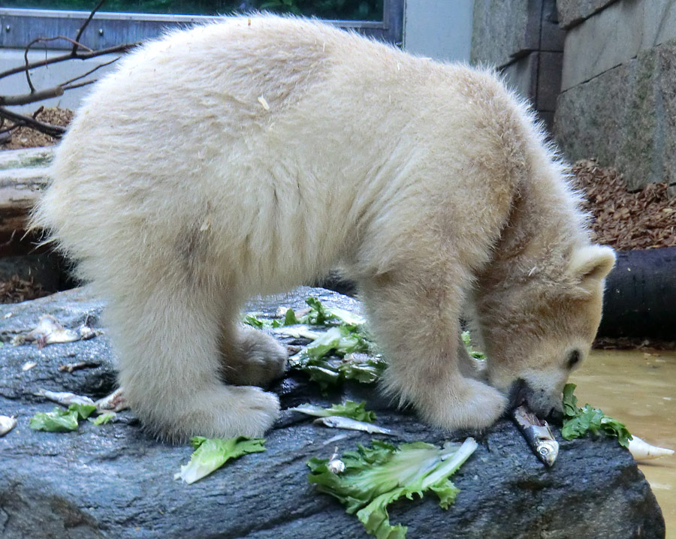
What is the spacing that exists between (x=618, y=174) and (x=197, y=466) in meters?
8.11

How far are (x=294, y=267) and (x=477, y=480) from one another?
3.90 ft

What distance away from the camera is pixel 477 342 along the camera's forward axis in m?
3.78

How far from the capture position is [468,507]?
2879 mm

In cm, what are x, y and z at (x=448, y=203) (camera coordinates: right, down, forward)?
(48, -29, 318)

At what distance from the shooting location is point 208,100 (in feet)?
10.1

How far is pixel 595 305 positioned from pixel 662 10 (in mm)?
6188

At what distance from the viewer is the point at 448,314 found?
321cm

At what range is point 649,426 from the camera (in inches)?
193

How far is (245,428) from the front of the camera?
3053 millimetres

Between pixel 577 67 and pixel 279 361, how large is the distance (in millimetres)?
8200

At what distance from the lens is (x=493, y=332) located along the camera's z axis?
11.8 feet

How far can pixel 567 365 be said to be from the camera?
3.52 m

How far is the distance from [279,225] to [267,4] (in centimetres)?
703

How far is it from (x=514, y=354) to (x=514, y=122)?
3.70 ft

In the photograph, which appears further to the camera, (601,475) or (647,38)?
(647,38)

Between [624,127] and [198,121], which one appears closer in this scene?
[198,121]

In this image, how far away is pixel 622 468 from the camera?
10.5 feet

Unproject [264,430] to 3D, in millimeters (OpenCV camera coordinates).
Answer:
(-311, 684, 3102)

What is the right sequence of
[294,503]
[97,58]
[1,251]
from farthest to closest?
[97,58] → [1,251] → [294,503]

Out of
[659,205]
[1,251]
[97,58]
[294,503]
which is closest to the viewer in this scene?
[294,503]

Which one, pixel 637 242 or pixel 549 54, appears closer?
pixel 637 242

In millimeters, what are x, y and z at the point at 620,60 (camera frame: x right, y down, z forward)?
(3606, -2675, 9344)
